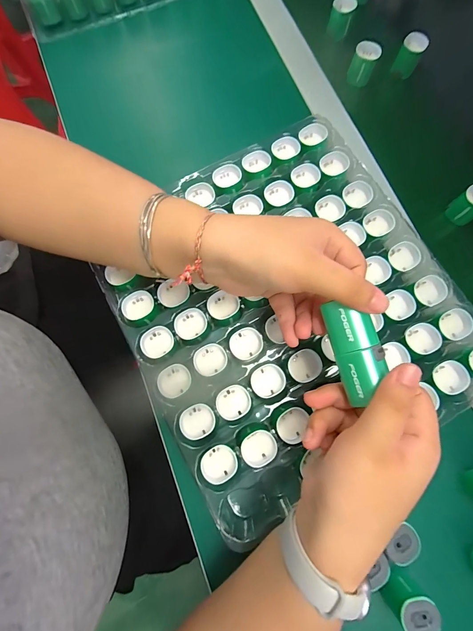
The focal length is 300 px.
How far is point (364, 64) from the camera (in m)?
0.371
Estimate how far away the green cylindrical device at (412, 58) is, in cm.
38.6
